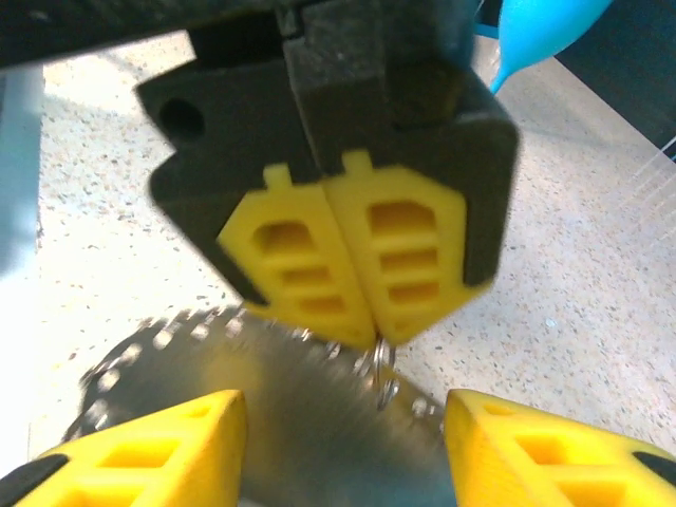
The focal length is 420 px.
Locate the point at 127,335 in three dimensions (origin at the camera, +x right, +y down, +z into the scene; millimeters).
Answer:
(-92, 34, 179)

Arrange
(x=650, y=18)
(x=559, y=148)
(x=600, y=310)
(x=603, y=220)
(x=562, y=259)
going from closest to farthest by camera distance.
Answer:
1. (x=600, y=310)
2. (x=562, y=259)
3. (x=603, y=220)
4. (x=559, y=148)
5. (x=650, y=18)

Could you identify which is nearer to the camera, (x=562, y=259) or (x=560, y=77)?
(x=562, y=259)

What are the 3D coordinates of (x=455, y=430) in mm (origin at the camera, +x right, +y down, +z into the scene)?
(24, 36, 86)

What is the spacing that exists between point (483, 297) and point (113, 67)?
0.995 ft

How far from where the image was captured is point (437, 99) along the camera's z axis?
0.157 ft

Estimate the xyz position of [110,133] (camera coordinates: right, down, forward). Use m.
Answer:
(-0.141, -0.076, 0.251)

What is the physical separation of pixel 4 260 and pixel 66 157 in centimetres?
7.2

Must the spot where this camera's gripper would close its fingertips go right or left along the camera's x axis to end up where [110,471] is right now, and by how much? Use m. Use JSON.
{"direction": "left", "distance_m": 0.035}

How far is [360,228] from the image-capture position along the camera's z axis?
0.06 m

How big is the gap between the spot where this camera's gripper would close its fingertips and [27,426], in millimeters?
129

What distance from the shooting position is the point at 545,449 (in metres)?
0.07

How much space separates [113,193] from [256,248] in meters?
0.19

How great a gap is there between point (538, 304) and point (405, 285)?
9.25 inches

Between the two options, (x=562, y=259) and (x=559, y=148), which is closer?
(x=562, y=259)

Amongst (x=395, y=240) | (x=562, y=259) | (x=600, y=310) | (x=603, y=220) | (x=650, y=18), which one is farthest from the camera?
(x=650, y=18)

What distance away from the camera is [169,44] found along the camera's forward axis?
1.096 ft

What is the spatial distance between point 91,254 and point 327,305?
0.538 feet

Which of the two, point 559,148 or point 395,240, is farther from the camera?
point 559,148

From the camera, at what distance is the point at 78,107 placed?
25.7 centimetres

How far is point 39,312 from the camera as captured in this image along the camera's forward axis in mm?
173

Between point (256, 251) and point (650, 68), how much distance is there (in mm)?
722

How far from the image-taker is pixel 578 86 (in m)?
0.63

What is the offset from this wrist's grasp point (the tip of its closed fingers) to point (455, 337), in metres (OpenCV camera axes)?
(0.066, 0.011, 0.145)

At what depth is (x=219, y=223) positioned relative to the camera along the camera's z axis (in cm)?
6.2

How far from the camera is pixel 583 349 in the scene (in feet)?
0.87

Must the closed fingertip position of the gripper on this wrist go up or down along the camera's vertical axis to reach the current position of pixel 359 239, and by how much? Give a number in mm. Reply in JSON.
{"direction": "up", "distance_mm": 37}
